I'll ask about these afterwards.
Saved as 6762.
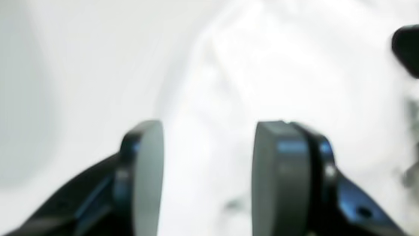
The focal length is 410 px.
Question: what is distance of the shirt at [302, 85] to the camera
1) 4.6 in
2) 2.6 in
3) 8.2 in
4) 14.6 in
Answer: 4

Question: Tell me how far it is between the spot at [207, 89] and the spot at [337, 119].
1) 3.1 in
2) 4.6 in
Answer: 2

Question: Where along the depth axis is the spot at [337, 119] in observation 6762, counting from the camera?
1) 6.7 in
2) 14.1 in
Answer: 2

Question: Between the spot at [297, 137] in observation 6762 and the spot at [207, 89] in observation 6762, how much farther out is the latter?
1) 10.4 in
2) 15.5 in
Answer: 1

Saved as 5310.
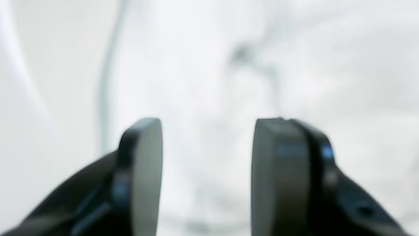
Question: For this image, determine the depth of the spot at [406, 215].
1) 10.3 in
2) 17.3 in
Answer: 1

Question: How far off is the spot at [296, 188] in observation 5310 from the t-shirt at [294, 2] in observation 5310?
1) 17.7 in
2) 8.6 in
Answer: 2

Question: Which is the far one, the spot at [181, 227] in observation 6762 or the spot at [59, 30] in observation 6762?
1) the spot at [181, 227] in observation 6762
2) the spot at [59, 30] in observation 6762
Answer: 2

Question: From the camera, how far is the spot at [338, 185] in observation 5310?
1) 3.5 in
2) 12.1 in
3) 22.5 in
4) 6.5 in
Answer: 1

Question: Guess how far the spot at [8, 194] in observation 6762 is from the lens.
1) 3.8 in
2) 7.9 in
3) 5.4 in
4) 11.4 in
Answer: 4

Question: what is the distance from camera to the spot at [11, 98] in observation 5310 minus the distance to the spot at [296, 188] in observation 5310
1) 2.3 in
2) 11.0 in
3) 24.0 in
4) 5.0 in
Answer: 4

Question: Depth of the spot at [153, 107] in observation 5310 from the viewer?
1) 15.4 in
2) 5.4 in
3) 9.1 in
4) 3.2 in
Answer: 3

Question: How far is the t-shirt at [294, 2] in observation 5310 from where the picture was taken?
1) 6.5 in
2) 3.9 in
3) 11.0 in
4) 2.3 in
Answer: 3

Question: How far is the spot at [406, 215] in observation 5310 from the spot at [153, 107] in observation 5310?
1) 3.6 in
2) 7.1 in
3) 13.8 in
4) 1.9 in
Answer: 2

